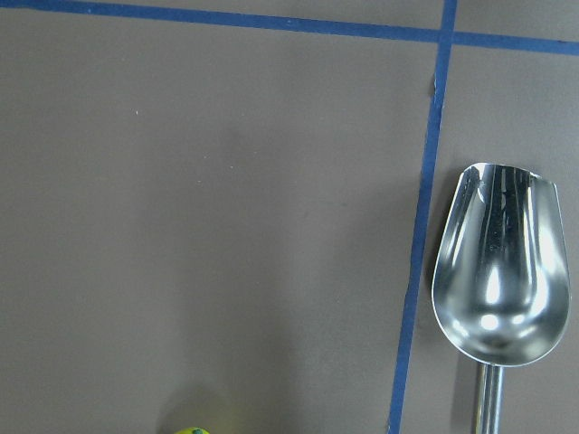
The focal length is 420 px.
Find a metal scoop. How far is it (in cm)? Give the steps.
Pixel: (501, 297)
Opposite edges: (501, 165), (501, 390)
Size in pixels = 390 - 165 = 225 px
Physical size ≈ 18.2 cm
Distance from the camera = focal length · physical size / size in pixels = 420 · 18.2 / 225 = 34.0 cm
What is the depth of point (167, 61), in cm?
33.9
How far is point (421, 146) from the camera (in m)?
0.330
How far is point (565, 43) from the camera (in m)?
0.318
